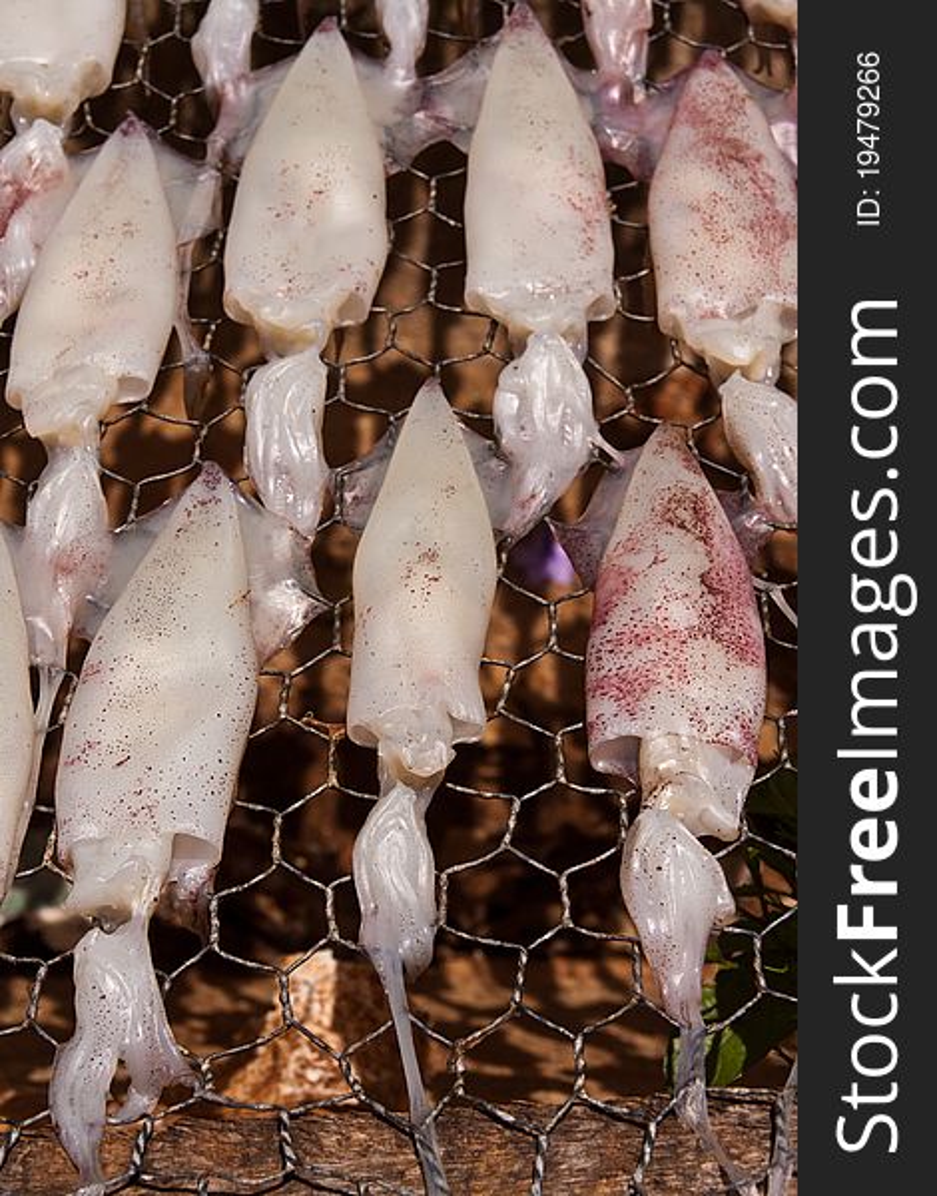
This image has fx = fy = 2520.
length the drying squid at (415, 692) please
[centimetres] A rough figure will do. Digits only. 24
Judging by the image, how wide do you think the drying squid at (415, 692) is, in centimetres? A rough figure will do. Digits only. 4
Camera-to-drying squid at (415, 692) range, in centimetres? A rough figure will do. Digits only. 74
